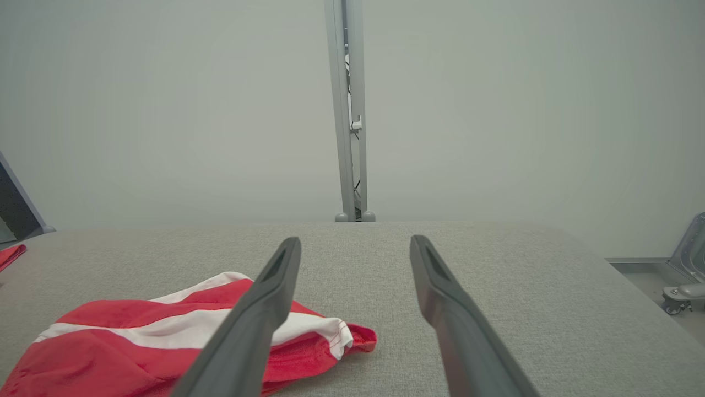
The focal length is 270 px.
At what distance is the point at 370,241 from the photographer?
41.5cm

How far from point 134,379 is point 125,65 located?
75.0 cm

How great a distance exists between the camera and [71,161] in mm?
740

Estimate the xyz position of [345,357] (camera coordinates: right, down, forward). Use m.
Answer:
(-0.006, 0.124, 0.242)

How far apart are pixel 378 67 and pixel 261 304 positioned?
65.4 centimetres

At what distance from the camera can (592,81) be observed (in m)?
0.579

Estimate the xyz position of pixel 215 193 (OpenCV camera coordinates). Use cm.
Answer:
(-38.7, -7.2, 77.0)

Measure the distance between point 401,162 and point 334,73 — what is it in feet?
0.873

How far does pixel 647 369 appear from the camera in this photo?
220 mm

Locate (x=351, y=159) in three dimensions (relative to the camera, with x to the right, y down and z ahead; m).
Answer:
(-0.001, -0.159, 0.715)

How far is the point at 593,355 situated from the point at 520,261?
14.2 cm

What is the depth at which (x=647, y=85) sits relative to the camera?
0.568 metres

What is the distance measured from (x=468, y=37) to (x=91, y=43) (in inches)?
33.80

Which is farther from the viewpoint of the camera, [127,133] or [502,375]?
[127,133]

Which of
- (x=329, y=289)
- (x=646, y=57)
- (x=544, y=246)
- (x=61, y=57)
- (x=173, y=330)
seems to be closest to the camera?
(x=173, y=330)

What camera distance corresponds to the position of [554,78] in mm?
585

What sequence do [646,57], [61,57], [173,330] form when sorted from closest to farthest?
[173,330], [646,57], [61,57]

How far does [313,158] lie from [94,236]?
48.0cm

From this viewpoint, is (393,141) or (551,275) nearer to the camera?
(551,275)

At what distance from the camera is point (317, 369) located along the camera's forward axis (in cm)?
21.0

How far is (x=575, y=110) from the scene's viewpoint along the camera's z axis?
2.001ft

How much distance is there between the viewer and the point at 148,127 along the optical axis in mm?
691

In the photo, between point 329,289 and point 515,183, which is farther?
point 515,183
